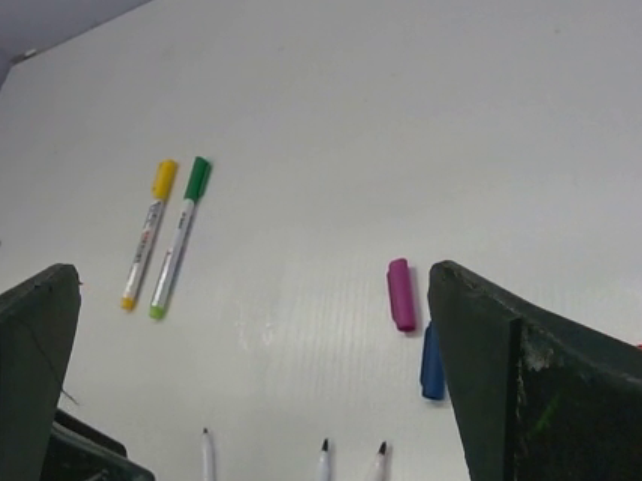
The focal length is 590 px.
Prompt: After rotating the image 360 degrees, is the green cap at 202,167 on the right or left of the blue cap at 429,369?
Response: left

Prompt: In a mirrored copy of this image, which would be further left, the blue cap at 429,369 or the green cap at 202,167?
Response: the blue cap

